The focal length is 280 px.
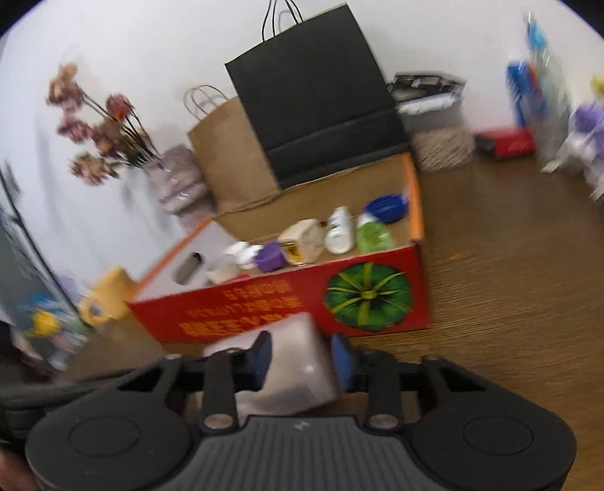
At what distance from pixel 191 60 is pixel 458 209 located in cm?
65.0

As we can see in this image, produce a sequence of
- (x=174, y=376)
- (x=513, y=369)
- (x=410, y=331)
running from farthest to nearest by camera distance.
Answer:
(x=410, y=331) > (x=513, y=369) > (x=174, y=376)

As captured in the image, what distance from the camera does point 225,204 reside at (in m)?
0.646

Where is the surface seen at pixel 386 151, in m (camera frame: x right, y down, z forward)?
(0.136, -0.198, 0.415)

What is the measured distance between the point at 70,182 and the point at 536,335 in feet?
4.841

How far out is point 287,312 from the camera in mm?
207

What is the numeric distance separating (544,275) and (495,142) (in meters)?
0.303

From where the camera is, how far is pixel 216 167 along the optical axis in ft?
1.944

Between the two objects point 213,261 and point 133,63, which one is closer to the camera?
point 213,261

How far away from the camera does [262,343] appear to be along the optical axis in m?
0.111

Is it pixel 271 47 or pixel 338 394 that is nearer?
pixel 338 394

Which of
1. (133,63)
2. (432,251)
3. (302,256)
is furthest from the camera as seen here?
(133,63)

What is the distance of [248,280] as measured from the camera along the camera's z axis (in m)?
0.197

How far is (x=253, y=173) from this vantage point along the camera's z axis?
550 mm

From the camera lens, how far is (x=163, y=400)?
0.061 m

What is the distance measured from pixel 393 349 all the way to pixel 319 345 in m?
0.052

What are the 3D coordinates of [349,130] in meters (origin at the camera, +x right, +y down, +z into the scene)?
(0.076, -0.233, 0.413)

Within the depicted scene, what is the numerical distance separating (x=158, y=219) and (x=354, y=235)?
0.757m

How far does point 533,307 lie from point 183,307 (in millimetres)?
290

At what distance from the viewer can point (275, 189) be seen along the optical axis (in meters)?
0.546

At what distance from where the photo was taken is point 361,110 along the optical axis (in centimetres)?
38.7

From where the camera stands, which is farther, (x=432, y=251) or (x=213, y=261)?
(x=213, y=261)

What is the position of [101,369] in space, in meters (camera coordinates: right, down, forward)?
(-0.313, 0.150, 0.334)
